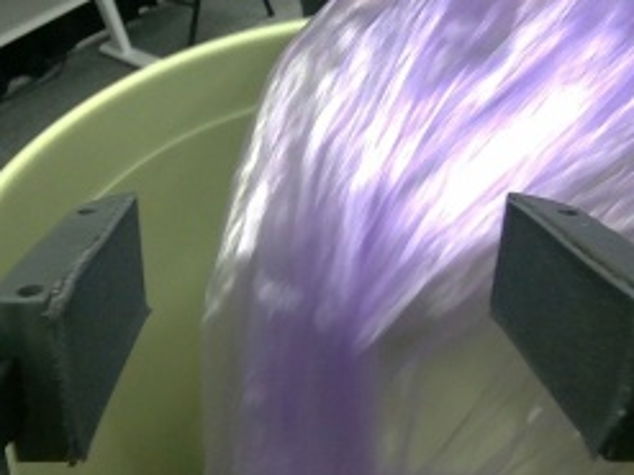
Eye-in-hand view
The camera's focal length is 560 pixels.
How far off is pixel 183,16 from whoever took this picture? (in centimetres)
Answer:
215.8 cm
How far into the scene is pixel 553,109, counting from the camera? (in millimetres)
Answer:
102 mm
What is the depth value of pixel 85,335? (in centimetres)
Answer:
8.0 cm
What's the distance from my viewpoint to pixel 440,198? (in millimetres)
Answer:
95 mm
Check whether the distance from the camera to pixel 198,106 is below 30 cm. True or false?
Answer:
true
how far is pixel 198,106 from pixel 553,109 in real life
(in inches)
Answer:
6.1 in
